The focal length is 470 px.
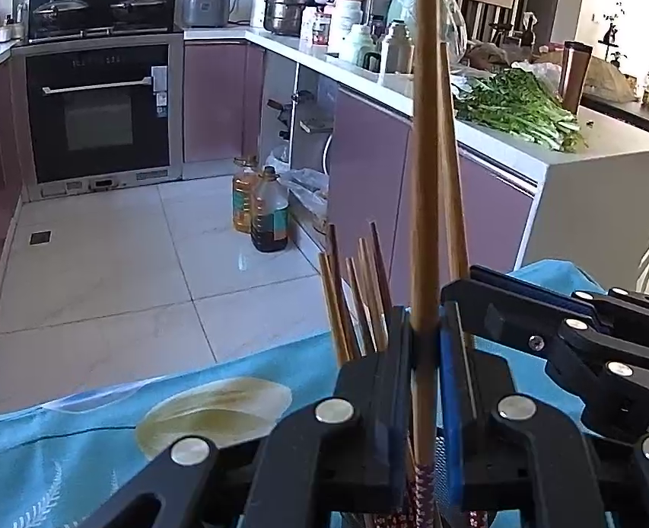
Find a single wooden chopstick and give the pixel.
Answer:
[424, 195]

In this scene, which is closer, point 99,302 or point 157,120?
point 99,302

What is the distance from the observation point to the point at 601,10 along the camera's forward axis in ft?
11.94

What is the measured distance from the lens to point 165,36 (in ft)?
6.55

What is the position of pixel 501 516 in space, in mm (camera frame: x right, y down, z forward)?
(119, 194, 297)

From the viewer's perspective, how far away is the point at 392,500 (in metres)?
0.07

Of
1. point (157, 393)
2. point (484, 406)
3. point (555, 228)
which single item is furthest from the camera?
point (555, 228)

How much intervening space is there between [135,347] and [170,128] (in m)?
1.27

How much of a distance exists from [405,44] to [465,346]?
4.689 ft

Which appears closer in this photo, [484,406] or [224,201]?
[484,406]

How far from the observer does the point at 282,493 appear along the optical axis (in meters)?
0.07

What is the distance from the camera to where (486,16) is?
332.2cm

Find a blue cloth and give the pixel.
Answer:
[36,469]

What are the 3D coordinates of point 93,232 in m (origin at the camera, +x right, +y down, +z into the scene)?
(-1.066, -0.105, 1.962)

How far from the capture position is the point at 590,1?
140.38 inches

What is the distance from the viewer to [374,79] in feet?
3.90

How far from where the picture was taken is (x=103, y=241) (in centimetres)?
190.3

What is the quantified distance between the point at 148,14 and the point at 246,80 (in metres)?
0.65

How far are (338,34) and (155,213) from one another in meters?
1.18
